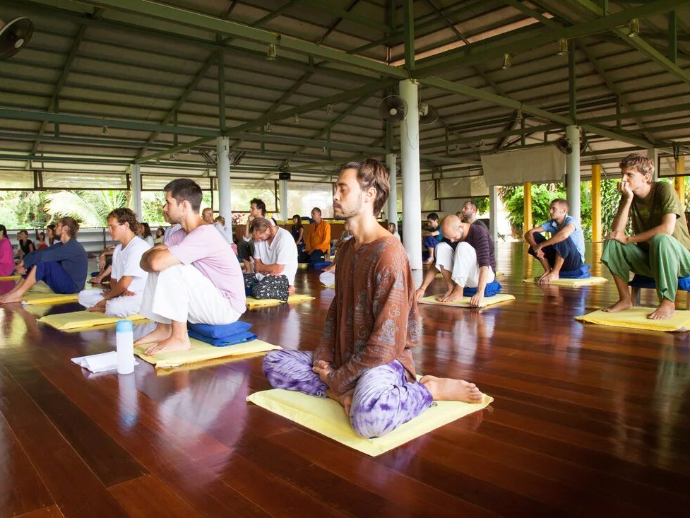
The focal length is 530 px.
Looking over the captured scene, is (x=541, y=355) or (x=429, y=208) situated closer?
(x=541, y=355)

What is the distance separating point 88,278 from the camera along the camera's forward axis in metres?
7.24

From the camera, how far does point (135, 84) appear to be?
1017cm

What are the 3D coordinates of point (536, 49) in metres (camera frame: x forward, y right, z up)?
(10.45, 3.74, 4.09)

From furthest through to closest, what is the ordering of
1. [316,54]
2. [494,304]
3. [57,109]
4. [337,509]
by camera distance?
[57,109] > [316,54] > [494,304] > [337,509]

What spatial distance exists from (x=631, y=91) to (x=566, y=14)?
12.9 ft

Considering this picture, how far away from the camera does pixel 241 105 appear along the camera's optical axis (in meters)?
11.7

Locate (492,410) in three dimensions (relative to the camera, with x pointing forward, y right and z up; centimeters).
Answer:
(197, 54, -56)

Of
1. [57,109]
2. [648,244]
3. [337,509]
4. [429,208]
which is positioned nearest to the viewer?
[337,509]

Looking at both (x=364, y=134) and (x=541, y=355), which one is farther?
(x=364, y=134)

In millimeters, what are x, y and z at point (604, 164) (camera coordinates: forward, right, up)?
(15764, 7632, 2781)

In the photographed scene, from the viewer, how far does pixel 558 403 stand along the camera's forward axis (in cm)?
202

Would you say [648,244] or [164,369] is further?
[648,244]

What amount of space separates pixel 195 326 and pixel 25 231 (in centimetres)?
914

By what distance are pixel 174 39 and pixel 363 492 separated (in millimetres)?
9362

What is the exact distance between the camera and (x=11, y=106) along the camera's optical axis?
9668 millimetres

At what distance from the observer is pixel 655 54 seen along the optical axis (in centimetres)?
754

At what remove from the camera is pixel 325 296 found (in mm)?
5235

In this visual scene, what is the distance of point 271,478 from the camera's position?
1.45 metres

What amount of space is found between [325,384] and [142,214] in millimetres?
14598

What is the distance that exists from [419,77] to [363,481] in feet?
22.5

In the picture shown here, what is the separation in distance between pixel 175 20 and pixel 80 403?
15.6 ft

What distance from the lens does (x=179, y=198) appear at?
9.04ft
